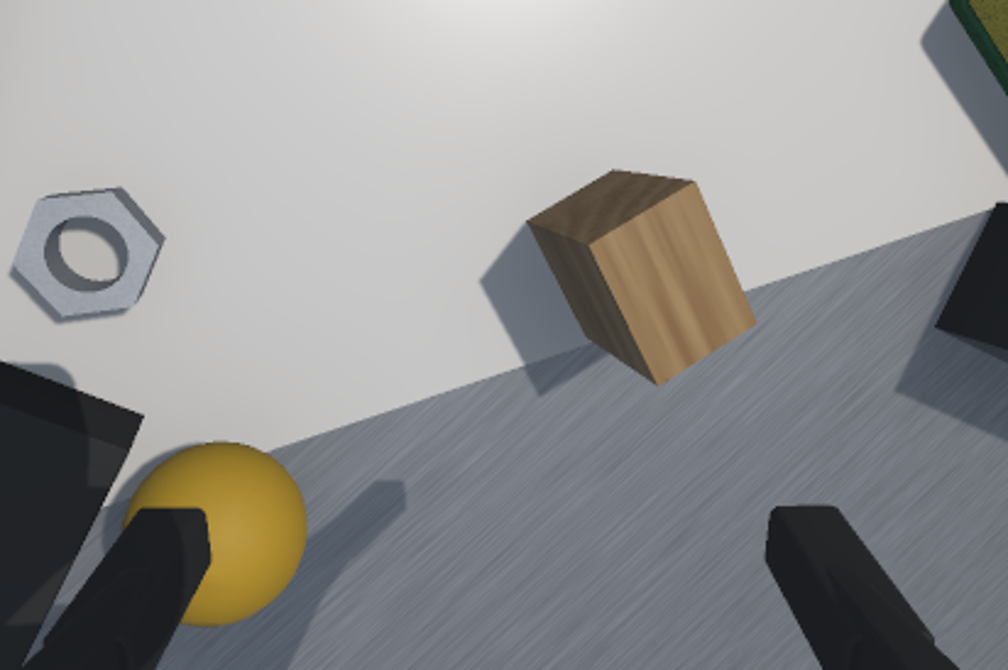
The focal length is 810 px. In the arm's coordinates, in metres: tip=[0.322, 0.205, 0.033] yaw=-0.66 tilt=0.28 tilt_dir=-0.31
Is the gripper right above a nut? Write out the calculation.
Nut: at (64, 279)
Where the gripper would land: (378, 330)
Gap right in the picture ≈ -0.070 m
Gap up in the picture ≈ 0.019 m
Picture right, in the arm's axes = (cos(yaw), sin(yaw)) = (cos(-0.66), sin(-0.66)) = (0.790, -0.613)
Picture up, in the arm's axes = (-sin(yaw), cos(yaw)) = (0.613, 0.790)
Move = gap right × picture right + gap up × picture up = -0.070 × (0.790, -0.613) + 0.019 × (0.613, 0.790) = (-0.044, 0.058) m
New position = tip + move = (0.322, 0.205) + (-0.044, 0.058) = (0.278, 0.263) m
Length of the move = √((-0.044)² + 0.058²) = 0.073 m
Lined up (within 0.02 m)? 0.073 ≥ 0.02, so no
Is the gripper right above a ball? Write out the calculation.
Ball: at (238, 524)
Where the gripper would land: (378, 330)
Gap right in the picture ≈ -0.036 m
Gap up in the picture ≈ -0.030 m
Picture right, in the arm's axes = (cos(yaw), sin(yaw)) = (cos(-0.66), sin(-0.66)) = (0.790, -0.613)
Picture up, in the arm's axes = (-sin(yaw), cos(yaw)) = (0.613, 0.790)
Move = gap right × picture right + gap up × picture up = -0.036 × (0.790, -0.613) + (-0.030) × (0.613, 0.790) = (-0.047, -0.002) m
New position = tip + move = (0.322, 0.205) + (-0.047, -0.002) = (0.275, 0.203) m
Length of the move = √((-0.047)² + (-0.002)²) = 0.047 m
Lined up (within 0.02 m)? 0.047 ≥ 0.02, so no
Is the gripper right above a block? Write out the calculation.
Block: at (644, 270)
Where the gripper would land: (378, 330)
Gap right in the picture ≈ 0.053 m
Gap up in the picture ≈ 0.021 m
Picture right, in the arm's axes = (cos(yaw), sin(yaw)) = (cos(-0.66), sin(-0.66)) = (0.790, -0.613)
Picture up, in the arm's axes = (-sin(yaw), cos(yaw)) = (0.613, 0.790)
Move = gap right × picture right + gap up × picture up = 0.053 × (0.790, -0.613) + 0.021 × (0.613, 0.790) = (0.055, -0.016) m
New position = tip + move = (0.322, 0.205) + (0.055, -0.016) = (0.377, 0.189) m
Length of the move = √(0.055² + (-0.016)²) = 0.057 m
Lined up (within 0.02 m)? 0.057 ≥ 0.02, so no
